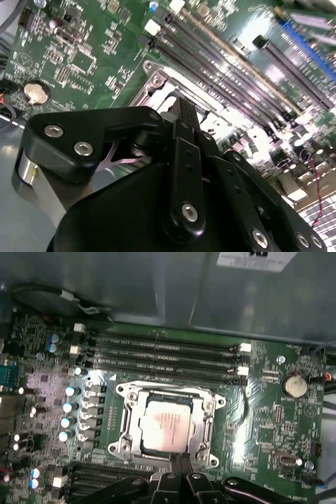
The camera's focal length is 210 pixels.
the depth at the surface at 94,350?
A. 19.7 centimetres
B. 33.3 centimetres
A
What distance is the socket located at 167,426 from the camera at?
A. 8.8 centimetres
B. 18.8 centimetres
B
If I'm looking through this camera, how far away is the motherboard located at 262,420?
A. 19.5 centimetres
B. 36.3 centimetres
A
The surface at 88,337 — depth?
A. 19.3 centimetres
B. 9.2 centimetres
A
